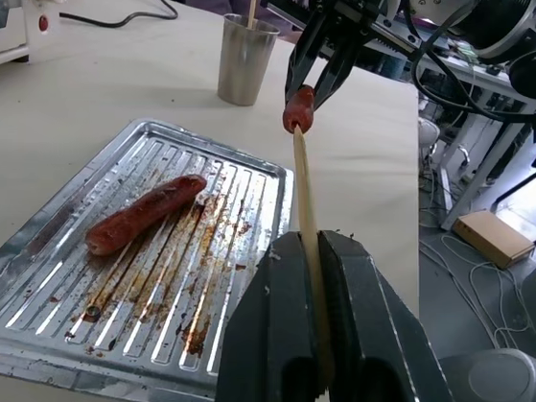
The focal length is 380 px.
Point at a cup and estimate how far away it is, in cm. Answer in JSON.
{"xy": [244, 59], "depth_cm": 41.6}
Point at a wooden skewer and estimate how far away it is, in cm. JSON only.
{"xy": [304, 215], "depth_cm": 10.4}
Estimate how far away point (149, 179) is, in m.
0.269
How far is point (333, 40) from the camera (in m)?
0.279
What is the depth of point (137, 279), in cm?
19.8
